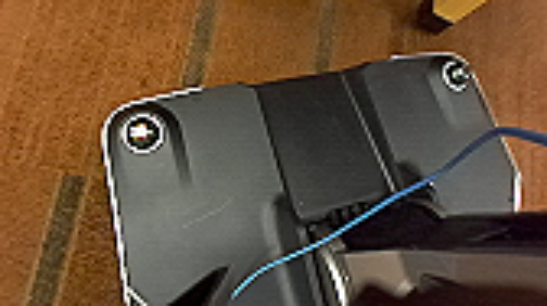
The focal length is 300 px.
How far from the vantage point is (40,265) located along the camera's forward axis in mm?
604

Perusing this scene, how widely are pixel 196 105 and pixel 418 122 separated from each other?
14.60 inches

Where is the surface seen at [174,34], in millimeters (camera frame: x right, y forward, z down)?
(-247, 736, -297)

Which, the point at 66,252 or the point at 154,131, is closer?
the point at 154,131

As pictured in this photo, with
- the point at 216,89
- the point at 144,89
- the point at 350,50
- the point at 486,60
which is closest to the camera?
the point at 216,89

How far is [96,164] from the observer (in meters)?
0.650

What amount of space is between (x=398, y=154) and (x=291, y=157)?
178 millimetres

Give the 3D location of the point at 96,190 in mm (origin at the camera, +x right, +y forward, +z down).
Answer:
(-385, 642, 81)

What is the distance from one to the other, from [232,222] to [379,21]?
0.811 metres

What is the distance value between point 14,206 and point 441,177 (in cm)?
81.9

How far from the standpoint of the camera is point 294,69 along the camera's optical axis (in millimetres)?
796

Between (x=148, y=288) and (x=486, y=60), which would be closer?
(x=148, y=288)

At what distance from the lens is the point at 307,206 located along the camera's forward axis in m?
0.454

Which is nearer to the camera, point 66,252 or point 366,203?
point 366,203

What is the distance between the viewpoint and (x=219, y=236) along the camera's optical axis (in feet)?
1.308

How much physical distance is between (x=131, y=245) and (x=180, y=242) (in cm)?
6.0

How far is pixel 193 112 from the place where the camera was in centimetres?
42.6

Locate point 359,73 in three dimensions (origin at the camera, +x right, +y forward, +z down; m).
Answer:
(0.151, 0.518, -0.140)

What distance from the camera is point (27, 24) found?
0.660 meters

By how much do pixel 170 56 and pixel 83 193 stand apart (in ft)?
1.222

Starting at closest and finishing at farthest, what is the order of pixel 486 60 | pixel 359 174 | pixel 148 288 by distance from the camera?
pixel 148 288
pixel 359 174
pixel 486 60

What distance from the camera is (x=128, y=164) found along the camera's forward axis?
395 millimetres

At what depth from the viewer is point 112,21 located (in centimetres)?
69.8
